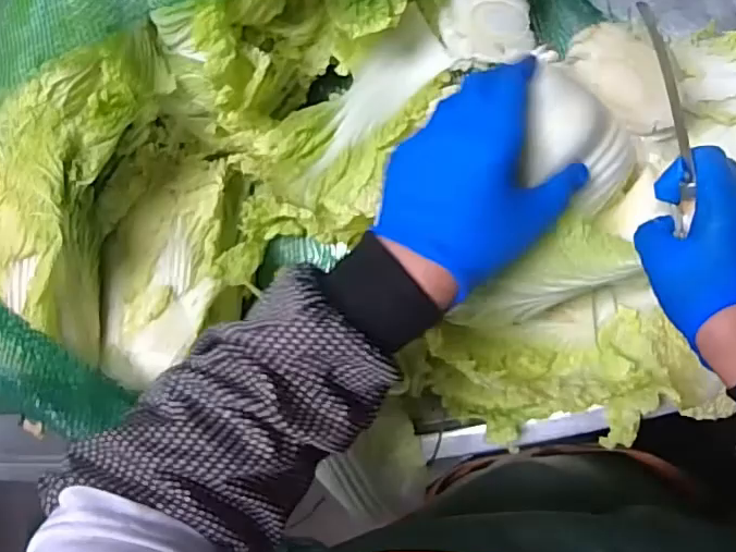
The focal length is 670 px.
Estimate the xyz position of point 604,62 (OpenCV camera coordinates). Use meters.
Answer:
(0.165, -0.151, 0.433)

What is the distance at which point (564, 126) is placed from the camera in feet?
1.22

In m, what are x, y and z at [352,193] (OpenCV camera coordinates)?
(-0.012, -0.062, 0.501)

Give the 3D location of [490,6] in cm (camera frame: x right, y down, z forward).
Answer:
(9.0, -20.8, 48.0)

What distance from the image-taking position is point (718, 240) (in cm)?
33.1

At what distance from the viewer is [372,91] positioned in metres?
0.54

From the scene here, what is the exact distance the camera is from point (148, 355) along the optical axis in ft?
1.74

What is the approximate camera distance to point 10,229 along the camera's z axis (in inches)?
19.06

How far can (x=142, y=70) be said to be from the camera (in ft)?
1.65

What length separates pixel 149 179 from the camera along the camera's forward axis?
564mm

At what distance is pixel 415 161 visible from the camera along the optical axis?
14.18 inches

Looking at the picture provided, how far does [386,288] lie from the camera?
1.152ft
